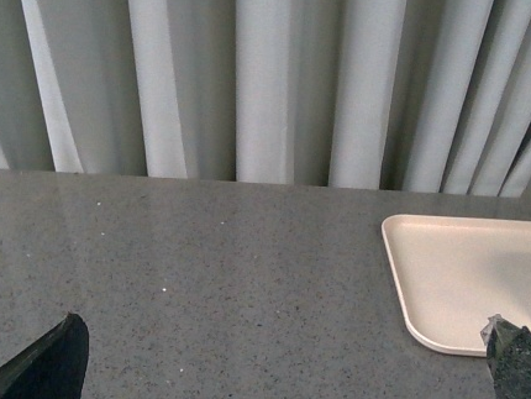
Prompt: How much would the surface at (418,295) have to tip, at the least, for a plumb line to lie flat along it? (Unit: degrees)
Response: about 90 deg

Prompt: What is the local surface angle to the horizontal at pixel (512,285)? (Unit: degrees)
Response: about 0 deg

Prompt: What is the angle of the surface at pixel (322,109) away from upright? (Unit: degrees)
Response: about 5 deg

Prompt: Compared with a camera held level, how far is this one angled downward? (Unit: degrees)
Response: about 27 deg

